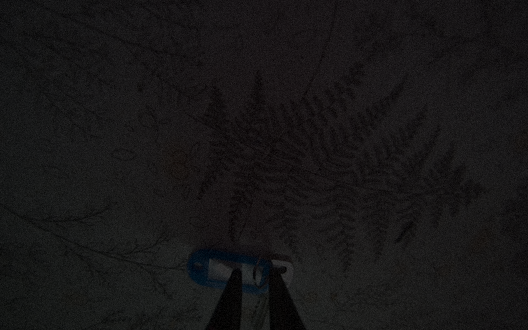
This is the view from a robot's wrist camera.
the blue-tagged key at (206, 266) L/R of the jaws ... Left
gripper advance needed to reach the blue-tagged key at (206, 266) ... 0.8 centimetres
